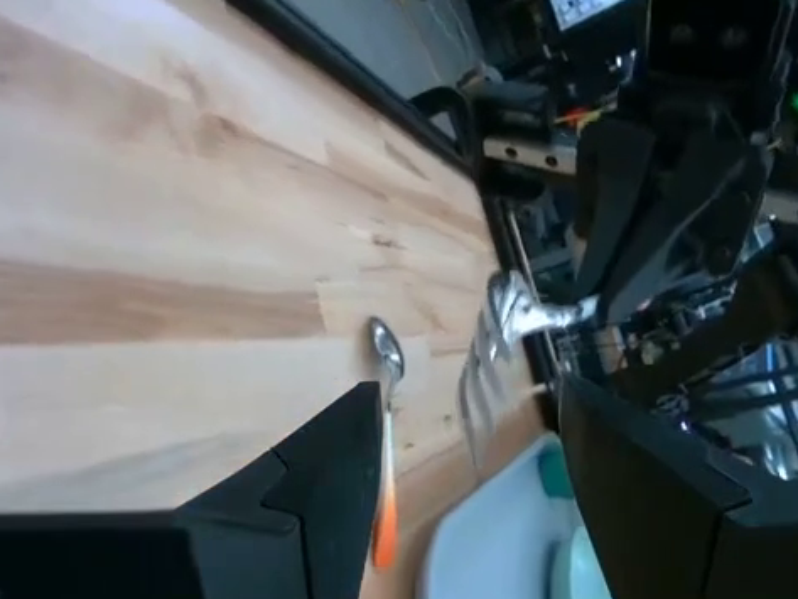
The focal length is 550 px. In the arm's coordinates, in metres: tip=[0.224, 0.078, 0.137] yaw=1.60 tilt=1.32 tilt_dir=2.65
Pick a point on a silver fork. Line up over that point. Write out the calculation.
Silver fork: pixel (513, 314)
Spot straight below the gripper: (8, 511)
Offset right in the picture ≈ 0.024 m
Offset up in the picture ≈ 0.037 m
Picture right, in the arm's axes = (cos(yaw), sin(yaw)) = (cos(1.60), sin(1.60)) = (-0.029, 1.000)
Picture up, in the arm's axes = (-sin(yaw), cos(yaw)) = (-1.000, -0.029)
Move = offset right × picture right + offset up × picture up = 0.024 × (-0.029, 1.000) + 0.037 × (-1.000, -0.029) = (-0.038, 0.023) m
Goal = tip + move = (0.224, 0.078) + (-0.038, 0.023) = (0.186, 0.101) m
Length of the move = √((-0.038)² + 0.023²) = 0.044 m
Lined up before moving (within 0.02 m)? 0.044 ≥ 0.02, so no
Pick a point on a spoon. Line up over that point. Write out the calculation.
Spoon: pixel (383, 338)
Spot straight below the gripper: (8, 511)
Offset right in the picture ≈ 0.186 m
Offset up in the picture ≈ 0.173 m
Picture right, in the arm's axes = (cos(yaw), sin(yaw)) = (cos(1.60), sin(1.60)) = (-0.029, 1.000)
Picture up, in the arm's axes = (-sin(yaw), cos(yaw)) = (-1.000, -0.029)
Move = offset right × picture right + offset up × picture up = 0.186 × (-0.029, 1.000) + 0.173 × (-1.000, -0.029) = (-0.178, 0.181) m
Goal = tip + move = (0.224, 0.078) + (-0.178, 0.181) = (0.046, 0.259) m
Length of the move = √((-0.178)² + 0.181²) = 0.254 m
Lined up before moving (within 0.02 m)? 0.254 ≥ 0.02, so no
